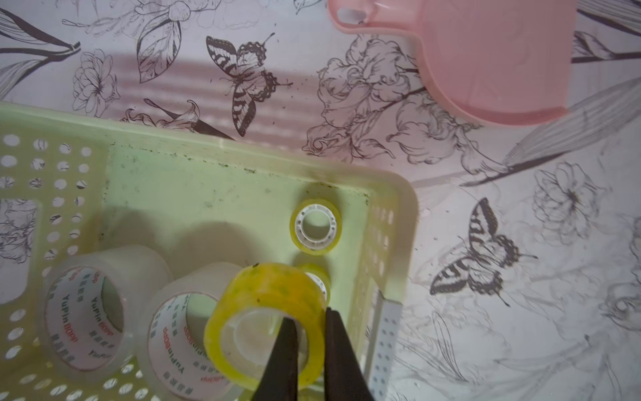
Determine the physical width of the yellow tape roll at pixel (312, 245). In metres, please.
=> 0.044m
